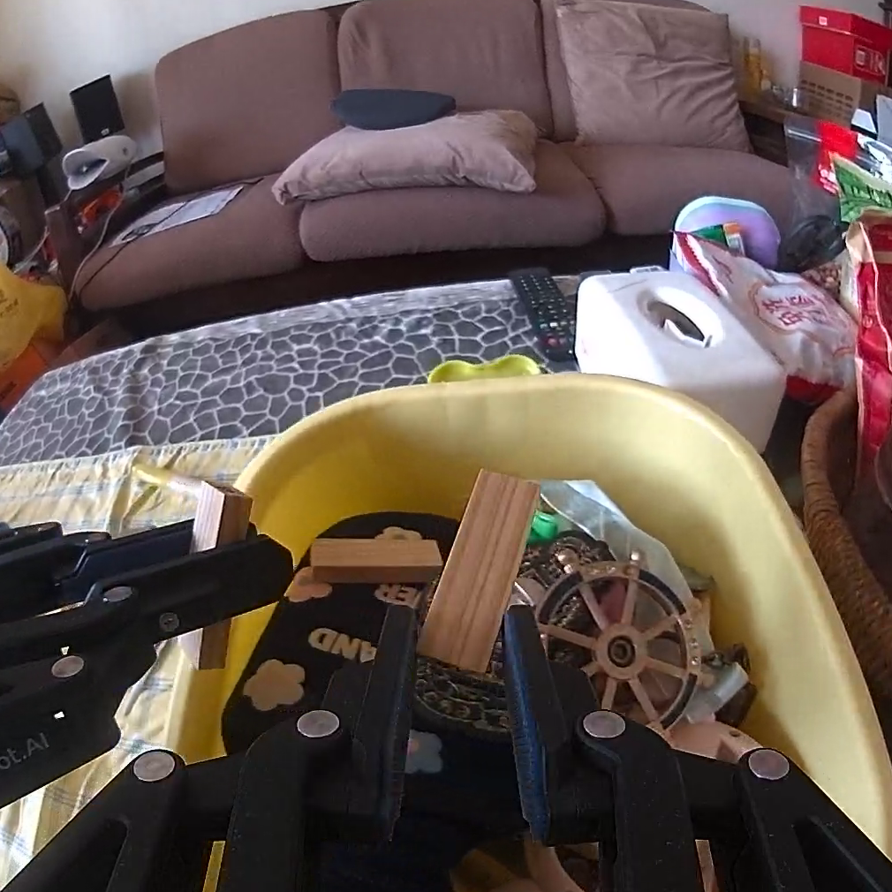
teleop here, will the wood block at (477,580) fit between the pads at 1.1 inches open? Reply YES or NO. YES
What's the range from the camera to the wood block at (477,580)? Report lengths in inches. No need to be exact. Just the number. 5
